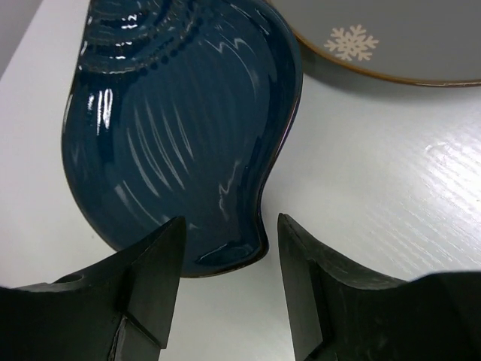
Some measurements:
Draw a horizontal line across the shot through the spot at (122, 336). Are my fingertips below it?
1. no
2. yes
1.
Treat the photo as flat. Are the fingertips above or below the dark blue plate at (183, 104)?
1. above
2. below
2.
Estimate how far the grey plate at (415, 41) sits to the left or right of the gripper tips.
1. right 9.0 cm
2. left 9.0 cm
1.
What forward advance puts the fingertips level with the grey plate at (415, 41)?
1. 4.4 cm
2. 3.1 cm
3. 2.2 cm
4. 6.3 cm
4.
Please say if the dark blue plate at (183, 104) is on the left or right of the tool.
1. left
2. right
1.
